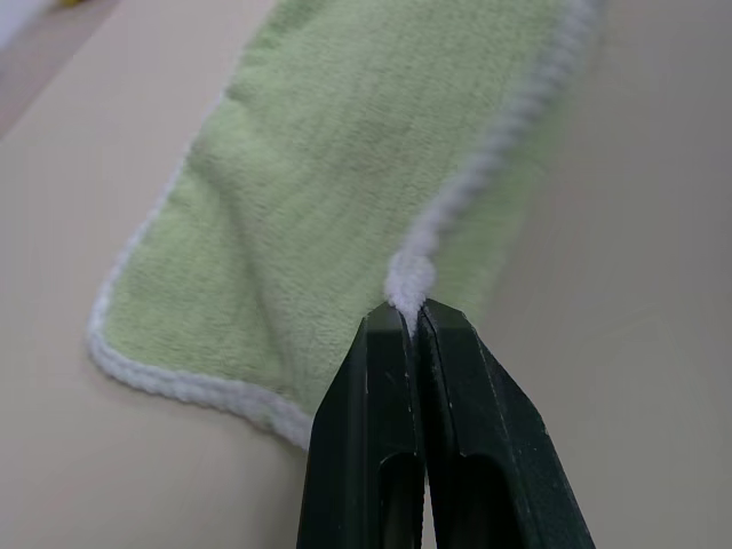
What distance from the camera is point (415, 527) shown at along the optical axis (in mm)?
62

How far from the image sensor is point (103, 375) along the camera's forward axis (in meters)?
0.18

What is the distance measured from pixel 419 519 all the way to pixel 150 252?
0.19 m

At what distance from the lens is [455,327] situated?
77 millimetres

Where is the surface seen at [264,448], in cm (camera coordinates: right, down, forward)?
(-3.0, 5.2, 13.6)

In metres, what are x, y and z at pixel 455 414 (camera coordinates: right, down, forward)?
(0.012, 0.019, 0.062)

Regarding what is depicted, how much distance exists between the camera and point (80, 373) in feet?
0.61

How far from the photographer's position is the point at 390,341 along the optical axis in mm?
75

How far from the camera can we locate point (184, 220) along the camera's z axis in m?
0.21

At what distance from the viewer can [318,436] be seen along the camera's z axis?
2.48 inches

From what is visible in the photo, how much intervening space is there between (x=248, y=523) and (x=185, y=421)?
4.0cm

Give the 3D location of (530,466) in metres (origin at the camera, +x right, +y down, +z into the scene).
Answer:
(0.021, 0.024, 0.058)

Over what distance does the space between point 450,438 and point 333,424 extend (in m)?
0.02

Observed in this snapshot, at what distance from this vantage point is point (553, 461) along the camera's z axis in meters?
0.06

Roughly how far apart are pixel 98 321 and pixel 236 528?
0.385ft

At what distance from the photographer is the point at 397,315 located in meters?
0.09

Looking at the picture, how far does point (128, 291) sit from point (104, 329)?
1.9 cm

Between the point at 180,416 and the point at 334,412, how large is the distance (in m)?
0.11
